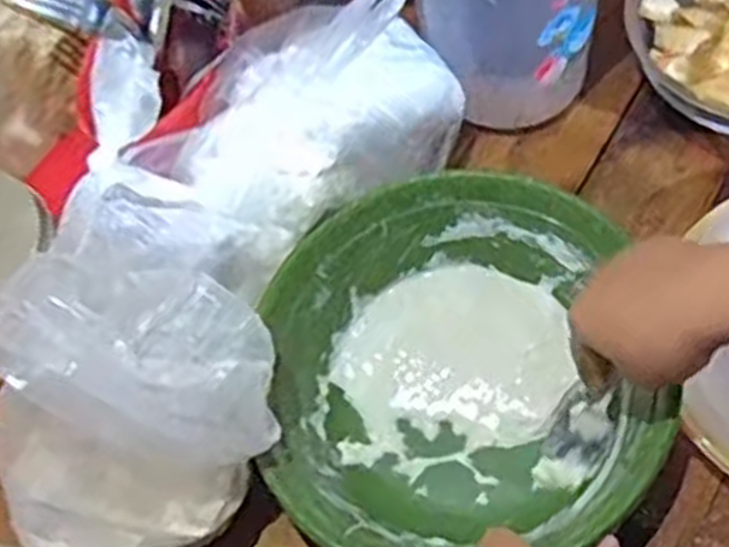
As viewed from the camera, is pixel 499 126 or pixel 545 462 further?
pixel 499 126

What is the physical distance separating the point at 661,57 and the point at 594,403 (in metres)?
0.237

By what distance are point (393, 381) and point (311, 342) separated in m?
0.061

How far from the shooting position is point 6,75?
0.682 meters

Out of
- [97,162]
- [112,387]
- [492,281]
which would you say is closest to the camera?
[112,387]

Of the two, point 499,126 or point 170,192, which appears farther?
point 499,126

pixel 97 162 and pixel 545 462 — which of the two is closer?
pixel 97 162

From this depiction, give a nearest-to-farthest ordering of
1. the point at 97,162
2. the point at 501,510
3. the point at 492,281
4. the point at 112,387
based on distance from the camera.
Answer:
the point at 112,387
the point at 97,162
the point at 501,510
the point at 492,281

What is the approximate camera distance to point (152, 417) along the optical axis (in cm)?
46.3

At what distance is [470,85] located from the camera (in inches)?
25.57

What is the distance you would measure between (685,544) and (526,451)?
111 millimetres

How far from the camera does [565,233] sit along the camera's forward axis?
1.912ft

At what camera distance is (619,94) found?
2.244 ft

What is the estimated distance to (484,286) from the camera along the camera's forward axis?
0.639 meters

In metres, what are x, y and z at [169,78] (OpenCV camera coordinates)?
(-0.113, -0.117, 0.610)

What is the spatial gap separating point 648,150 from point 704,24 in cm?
9.6

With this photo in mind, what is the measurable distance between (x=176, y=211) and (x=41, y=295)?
0.104 metres

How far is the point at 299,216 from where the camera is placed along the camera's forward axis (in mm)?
582

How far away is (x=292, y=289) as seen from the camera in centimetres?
58.5

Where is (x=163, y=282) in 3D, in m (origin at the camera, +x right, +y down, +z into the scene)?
(-0.101, 0.005, 0.526)

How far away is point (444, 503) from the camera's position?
584 millimetres

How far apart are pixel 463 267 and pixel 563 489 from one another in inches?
6.32

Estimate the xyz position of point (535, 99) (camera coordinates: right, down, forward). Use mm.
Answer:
(117, -119, 650)
